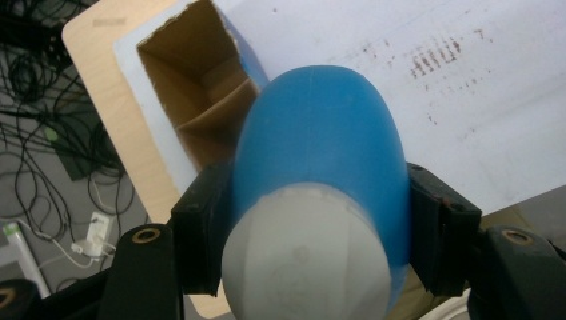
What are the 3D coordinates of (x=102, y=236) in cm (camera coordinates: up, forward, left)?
(-34.9, 131.6, 82.9)

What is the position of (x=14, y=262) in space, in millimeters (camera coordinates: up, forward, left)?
(-500, 1417, 1325)

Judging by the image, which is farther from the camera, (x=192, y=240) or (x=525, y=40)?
(x=525, y=40)

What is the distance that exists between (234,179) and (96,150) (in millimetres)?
1402

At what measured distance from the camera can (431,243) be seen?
3.01 inches

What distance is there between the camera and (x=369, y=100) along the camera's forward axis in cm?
9.3

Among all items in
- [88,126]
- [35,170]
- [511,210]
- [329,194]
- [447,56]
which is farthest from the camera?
[35,170]

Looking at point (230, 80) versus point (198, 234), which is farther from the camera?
point (230, 80)

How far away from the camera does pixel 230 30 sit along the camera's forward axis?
0.996 feet

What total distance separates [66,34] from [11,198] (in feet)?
4.49

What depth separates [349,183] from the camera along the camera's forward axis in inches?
2.96

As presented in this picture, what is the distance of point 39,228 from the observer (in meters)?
1.40

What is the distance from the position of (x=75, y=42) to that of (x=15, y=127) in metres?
1.23

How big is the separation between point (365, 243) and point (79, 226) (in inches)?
64.41

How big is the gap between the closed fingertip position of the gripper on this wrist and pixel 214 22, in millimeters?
294

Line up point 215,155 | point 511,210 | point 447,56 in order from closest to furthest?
1. point 215,155
2. point 447,56
3. point 511,210

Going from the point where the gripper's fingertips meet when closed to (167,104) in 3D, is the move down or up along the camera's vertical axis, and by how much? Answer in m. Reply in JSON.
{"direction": "up", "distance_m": 0.068}

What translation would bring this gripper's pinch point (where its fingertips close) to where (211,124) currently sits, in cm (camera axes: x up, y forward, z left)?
(5.0, 23.3, 9.5)

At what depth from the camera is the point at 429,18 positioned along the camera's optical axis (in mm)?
405

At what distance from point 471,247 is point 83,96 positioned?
4.976ft

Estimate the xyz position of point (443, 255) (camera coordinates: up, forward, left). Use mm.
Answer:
(-24, 73, -41)

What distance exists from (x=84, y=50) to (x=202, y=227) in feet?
1.96

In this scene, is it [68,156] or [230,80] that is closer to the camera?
[230,80]

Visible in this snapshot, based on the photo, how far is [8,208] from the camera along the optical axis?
56.07 inches

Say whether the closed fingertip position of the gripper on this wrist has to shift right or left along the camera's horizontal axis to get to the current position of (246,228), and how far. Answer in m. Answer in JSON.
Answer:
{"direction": "left", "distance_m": 0.018}

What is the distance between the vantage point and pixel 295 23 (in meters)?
0.43

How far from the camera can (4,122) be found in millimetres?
1371
